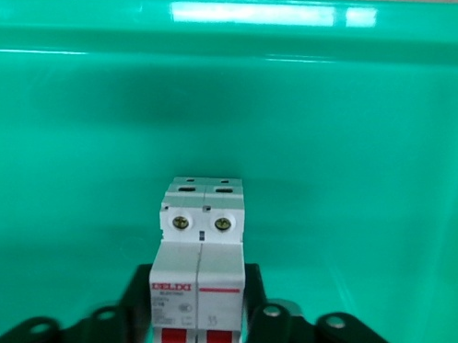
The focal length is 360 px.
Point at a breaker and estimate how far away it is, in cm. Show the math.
Location: (196, 280)
Edge pixels: (150, 274), (244, 274)
Size in the image = 244 - 150 = 94 px
Actual size: about 3.5 cm
Distance = focal length * actual size / size in the image = 360 * 3.5 / 94 = 13.4 cm
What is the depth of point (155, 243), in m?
0.203
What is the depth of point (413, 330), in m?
0.214
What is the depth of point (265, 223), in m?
0.197
